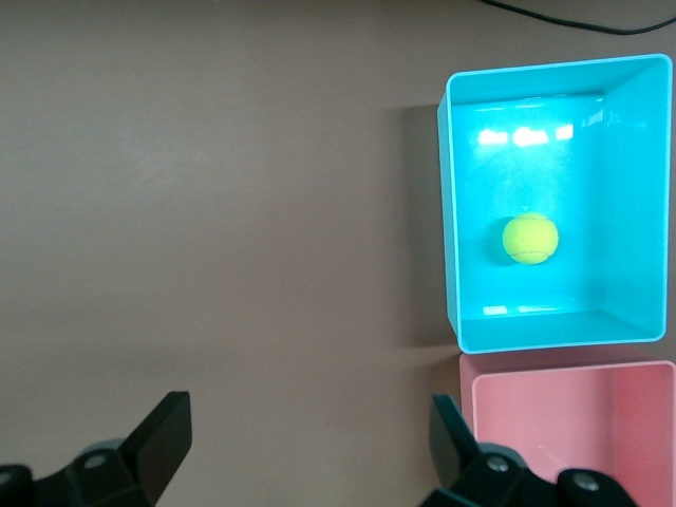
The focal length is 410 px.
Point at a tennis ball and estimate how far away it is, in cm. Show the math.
Location: (528, 238)
Endpoints: (530, 212), (530, 264)
Apparent size = 264 − 212 = 52 px
Physical size ≈ 6.6 cm
Distance from the camera = focal length × physical size ÷ apparent size = 410 × 6.6 ÷ 52 = 52.0 cm
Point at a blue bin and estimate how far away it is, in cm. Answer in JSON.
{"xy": [634, 190], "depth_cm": 49.3}
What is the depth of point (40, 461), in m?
0.629
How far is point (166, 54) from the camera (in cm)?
54.4
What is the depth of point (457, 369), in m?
0.588
